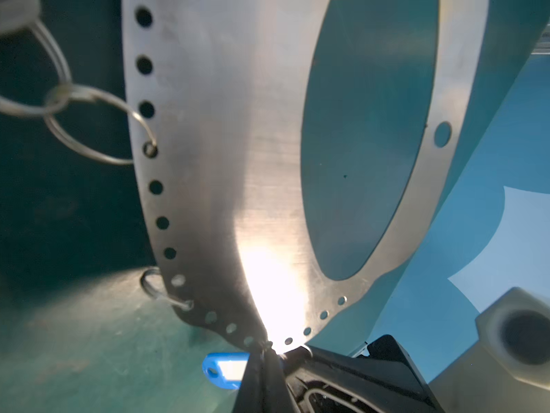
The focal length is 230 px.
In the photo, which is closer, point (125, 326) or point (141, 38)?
point (141, 38)

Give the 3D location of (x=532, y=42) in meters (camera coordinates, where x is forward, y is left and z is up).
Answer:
(0.443, -0.424, 0.251)

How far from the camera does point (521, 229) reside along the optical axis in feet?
1.639

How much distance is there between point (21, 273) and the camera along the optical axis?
0.060 m

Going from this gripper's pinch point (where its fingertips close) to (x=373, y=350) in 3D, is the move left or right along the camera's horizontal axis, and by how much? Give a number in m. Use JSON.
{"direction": "right", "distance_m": 0.079}

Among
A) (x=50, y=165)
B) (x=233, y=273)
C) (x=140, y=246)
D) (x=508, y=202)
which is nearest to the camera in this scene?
(x=50, y=165)

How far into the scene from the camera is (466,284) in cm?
53.3

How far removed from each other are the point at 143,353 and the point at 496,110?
2.167ft

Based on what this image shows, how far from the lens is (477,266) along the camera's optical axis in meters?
0.527

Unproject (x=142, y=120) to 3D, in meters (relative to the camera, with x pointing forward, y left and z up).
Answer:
(0.068, 0.039, 0.023)

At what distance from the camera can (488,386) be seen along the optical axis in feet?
0.362

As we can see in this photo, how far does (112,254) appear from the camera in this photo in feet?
0.248

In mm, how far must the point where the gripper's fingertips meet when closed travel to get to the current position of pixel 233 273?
37

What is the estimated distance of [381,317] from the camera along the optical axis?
585 mm

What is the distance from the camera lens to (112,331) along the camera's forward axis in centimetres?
8.5

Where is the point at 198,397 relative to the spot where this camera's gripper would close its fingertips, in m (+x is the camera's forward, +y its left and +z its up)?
(0.058, 0.047, -0.064)

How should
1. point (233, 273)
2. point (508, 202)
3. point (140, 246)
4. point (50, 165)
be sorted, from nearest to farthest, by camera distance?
1. point (50, 165)
2. point (140, 246)
3. point (233, 273)
4. point (508, 202)

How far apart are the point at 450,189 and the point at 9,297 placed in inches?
25.04

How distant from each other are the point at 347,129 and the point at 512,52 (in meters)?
0.396

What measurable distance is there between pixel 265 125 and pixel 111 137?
0.164 ft

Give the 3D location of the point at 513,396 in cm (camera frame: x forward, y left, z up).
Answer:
(10.0, -10.5, -7.8)

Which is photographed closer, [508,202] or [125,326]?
[125,326]

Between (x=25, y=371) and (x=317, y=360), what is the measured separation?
12.0cm

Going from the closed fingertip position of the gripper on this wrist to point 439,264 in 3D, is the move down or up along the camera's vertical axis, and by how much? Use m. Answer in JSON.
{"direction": "down", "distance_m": 0.069}

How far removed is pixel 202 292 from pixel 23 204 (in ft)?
0.212

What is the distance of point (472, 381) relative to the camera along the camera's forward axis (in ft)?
0.386
